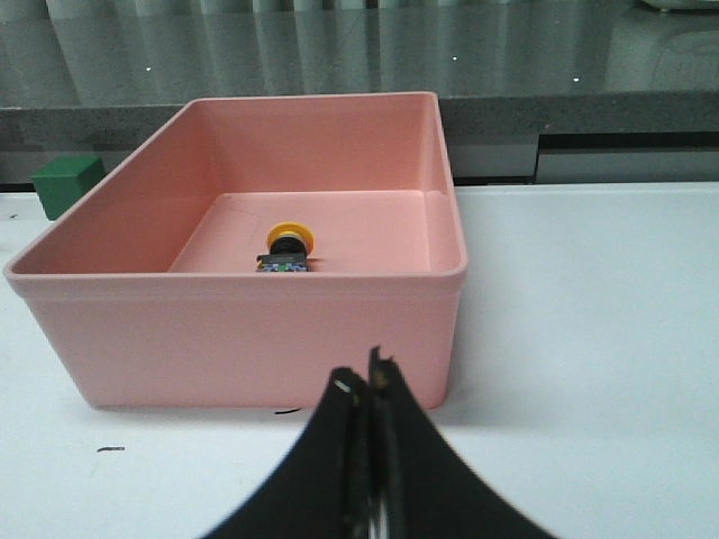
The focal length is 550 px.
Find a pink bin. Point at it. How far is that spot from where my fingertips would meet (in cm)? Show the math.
Where the fingertips would meet: pixel (370, 408), depth ≈ 11.7 cm
Pink bin: pixel (260, 336), depth ≈ 29.6 cm
Forward = object depth - fingertip depth = 29.6 - 11.7 = 17.9 cm
Right of the fingertips ≈ -5.4 cm
Down from the fingertips ≈ 1.1 cm
Distance = √(forward² + right² + down²) = √(17.9² + (-5.4)² + 1.1²) = 18.7 cm
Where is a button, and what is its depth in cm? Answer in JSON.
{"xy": [289, 247], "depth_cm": 42.9}
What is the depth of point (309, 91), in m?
0.589
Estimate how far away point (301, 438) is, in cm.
8.5
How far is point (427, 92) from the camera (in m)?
0.530
